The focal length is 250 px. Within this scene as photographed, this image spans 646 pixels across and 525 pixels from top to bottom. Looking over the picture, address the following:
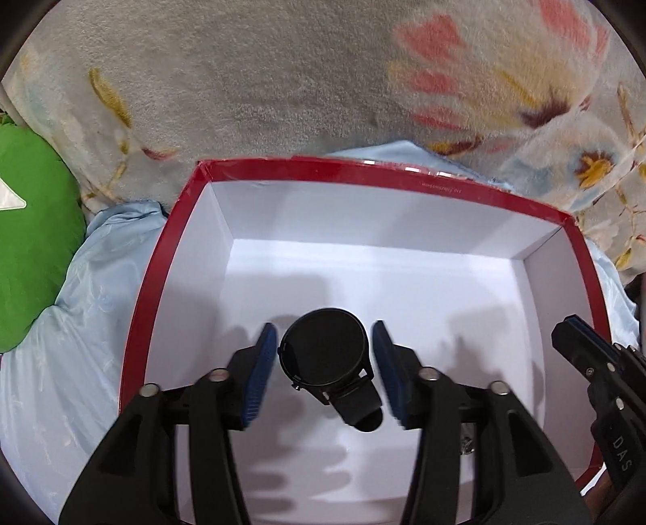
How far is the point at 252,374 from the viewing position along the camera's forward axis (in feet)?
0.262

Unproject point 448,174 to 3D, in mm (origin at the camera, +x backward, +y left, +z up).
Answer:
(-141, -83, 58)

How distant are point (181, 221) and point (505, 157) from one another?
0.266 m

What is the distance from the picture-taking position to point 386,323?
0.182m

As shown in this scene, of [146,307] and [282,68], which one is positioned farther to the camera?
[282,68]

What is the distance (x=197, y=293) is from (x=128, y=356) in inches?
2.85

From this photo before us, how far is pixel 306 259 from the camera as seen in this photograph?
0.673 ft

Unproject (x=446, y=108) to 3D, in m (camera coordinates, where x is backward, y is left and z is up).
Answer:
(-0.141, -0.091, 0.113)

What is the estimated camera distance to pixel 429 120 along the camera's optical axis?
15.4 cm

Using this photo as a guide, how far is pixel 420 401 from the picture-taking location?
0.223 feet

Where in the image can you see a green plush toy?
(28, 226)

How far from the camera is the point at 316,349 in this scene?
0.109m

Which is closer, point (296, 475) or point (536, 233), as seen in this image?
point (296, 475)

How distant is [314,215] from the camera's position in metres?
0.181

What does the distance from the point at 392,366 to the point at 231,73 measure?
19.2 centimetres

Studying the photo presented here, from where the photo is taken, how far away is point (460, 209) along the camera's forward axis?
0.533 ft

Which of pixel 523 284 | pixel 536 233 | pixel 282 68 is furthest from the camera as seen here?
pixel 523 284

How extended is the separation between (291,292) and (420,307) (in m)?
0.105
